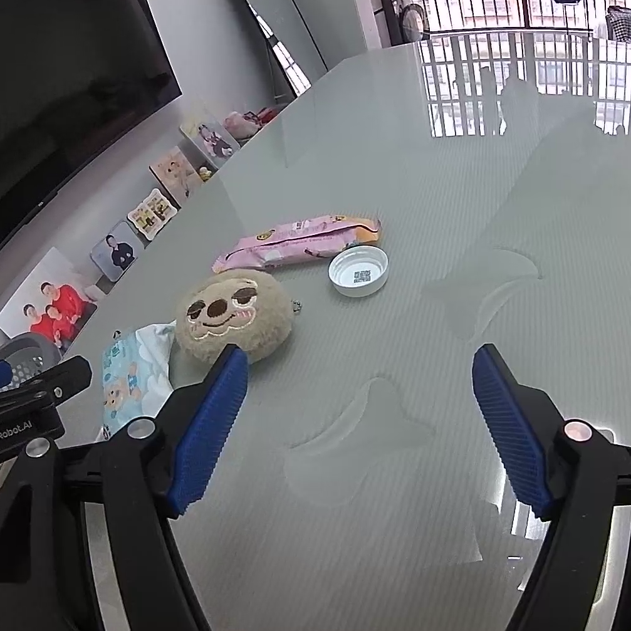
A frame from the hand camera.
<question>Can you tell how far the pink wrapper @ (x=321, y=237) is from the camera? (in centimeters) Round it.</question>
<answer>The camera is 28 centimeters from the pink wrapper @ (x=321, y=237).</answer>
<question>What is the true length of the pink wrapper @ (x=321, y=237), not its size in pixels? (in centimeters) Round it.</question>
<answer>I make the pink wrapper @ (x=321, y=237) about 12 centimeters.</answer>
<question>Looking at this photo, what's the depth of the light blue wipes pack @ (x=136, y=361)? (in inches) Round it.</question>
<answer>Close to 8 inches.</answer>
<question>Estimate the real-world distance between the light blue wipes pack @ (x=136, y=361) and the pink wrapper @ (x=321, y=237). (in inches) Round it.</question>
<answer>Around 6 inches.</answer>
